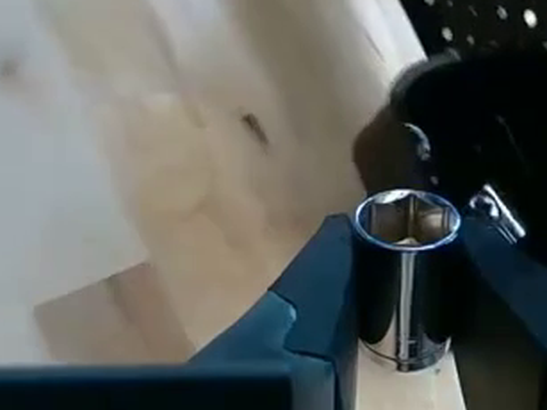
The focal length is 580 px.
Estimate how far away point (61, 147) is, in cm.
22.0
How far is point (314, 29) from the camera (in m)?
0.326
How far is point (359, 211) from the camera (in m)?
0.099
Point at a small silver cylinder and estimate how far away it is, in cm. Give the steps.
Position in the image: (407, 221)
Edge pixels: (407, 189), (407, 371)
Size in pixels = 371 - 189 = 182 px
Actual size ≈ 3.1 cm
Distance = focal length × actual size / size in pixels = 580 × 3.1 / 182 = 9.9 cm
